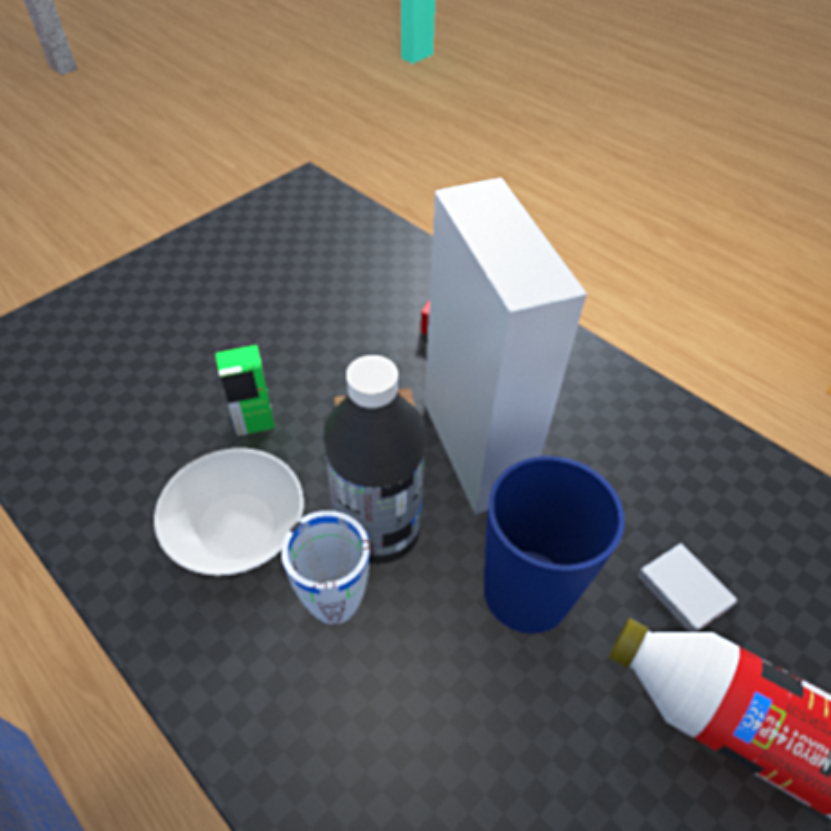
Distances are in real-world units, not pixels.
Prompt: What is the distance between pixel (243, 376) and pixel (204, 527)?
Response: approximately 12.5 cm

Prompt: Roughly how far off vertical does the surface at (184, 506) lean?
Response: approximately 45°

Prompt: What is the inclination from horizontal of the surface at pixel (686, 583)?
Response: approximately 0°

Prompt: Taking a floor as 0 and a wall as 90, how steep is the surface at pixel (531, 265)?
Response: approximately 0°

